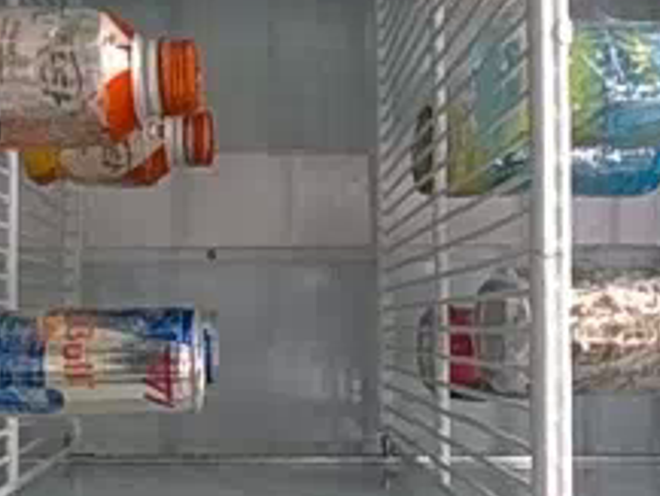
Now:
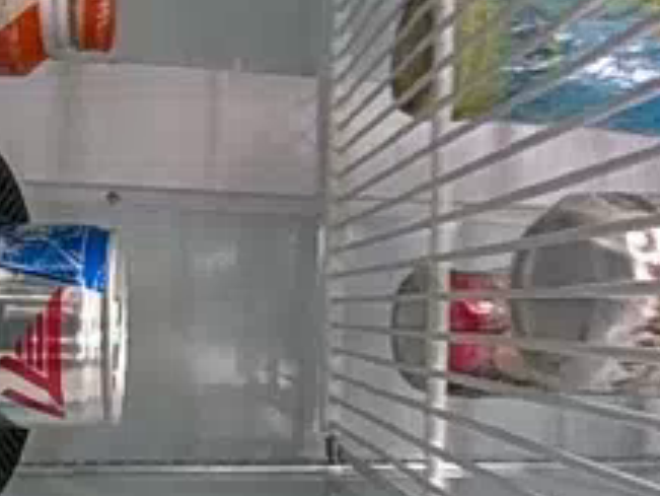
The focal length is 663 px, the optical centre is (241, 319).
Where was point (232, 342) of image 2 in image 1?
[308, 362]
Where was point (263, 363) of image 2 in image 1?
[332, 378]
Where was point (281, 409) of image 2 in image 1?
[347, 413]
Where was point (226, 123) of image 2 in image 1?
[298, 194]
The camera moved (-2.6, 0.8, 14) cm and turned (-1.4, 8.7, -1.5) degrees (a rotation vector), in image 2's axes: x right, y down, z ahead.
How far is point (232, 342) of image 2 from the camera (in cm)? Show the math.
In image 1: (308, 362)
Lens distortion: small
With the camera's turn undone = (308, 362) rotated by (1.4, -8.7, 1.5) degrees = (206, 346)
Parallax in x = 206 − 232 = -26 px
Pixels from centre = 206 − 241 = -35 px
Depth = (focal length × move right − pixels from centre × move ahead) ÷ parallax = (663 × (-2.6) − (-35) × 14) ÷ (-26) = (-1723.8 − (-490)) ÷ (-26) = -1233.8 ÷ (-26) = 47.5 cm
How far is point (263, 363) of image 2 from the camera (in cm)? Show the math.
In image 1: (332, 378)
Lens distortion: small
With the camera's turn undone = (332, 378) rotated by (1.4, -8.7, 1.5) degrees = (229, 362)
Parallax in x = 229 − 263 = -34 px
Pixels from centre = 229 − 241 = -12 px
Depth = (focal length × move right − pixels from centre × move ahead) ÷ parallax = (663 × (-2.6) − (-12) × 14) ÷ (-34) = (-1723.8 − (-168)) ÷ (-34) = -1555.8 ÷ (-34) = 45.8 cm
